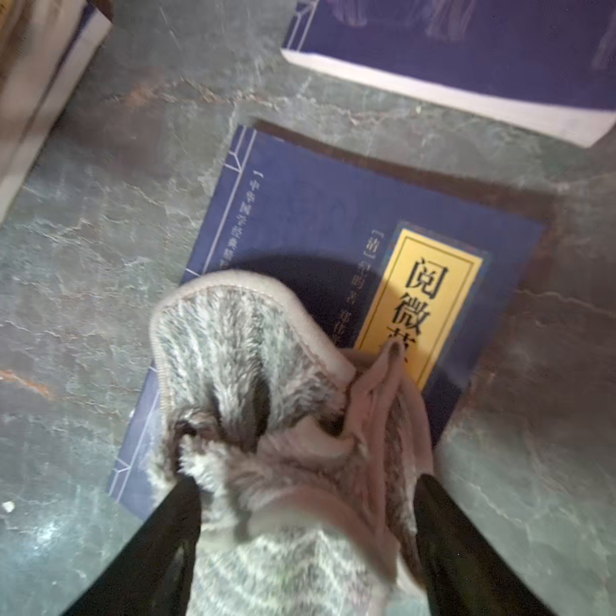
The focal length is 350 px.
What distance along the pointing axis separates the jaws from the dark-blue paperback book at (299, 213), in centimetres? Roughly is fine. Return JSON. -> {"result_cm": 9}
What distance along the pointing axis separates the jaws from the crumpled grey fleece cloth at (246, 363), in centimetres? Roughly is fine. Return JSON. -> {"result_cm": 5}
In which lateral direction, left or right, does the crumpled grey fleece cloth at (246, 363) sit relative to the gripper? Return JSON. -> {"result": "left"}
